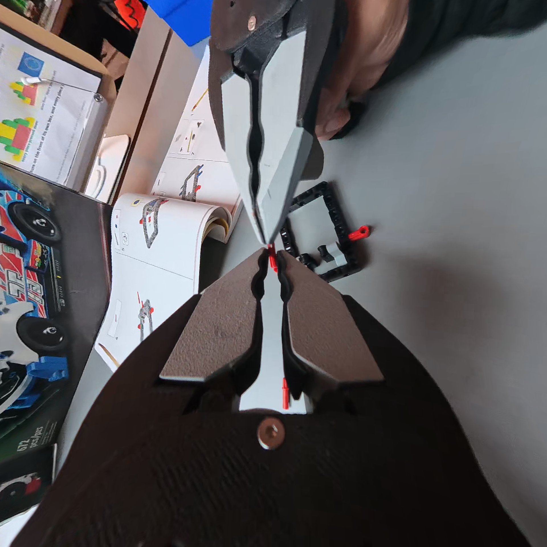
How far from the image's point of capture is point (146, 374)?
2.58 inches

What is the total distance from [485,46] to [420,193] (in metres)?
0.116

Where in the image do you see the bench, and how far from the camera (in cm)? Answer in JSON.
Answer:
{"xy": [444, 266], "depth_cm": 15.5}

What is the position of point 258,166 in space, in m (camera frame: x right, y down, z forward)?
(-0.009, -0.061, 0.130)

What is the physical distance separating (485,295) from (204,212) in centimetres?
23.1

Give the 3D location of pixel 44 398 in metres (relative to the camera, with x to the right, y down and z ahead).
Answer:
(-0.335, 0.183, 0.335)

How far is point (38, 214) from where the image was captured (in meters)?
0.278

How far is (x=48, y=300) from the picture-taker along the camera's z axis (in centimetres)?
30.8

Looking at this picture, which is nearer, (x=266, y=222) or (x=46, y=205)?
(x=266, y=222)

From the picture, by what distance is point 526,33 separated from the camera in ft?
0.514

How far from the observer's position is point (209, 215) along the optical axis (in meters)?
0.227

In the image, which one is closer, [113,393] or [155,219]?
[113,393]

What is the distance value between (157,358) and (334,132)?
0.693 feet

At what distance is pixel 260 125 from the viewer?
0.419 feet

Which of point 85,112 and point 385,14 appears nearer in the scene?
point 385,14

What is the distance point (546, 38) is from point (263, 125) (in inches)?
7.91

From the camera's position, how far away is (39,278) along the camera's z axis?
0.296 meters

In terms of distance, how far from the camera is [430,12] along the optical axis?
14.9 cm
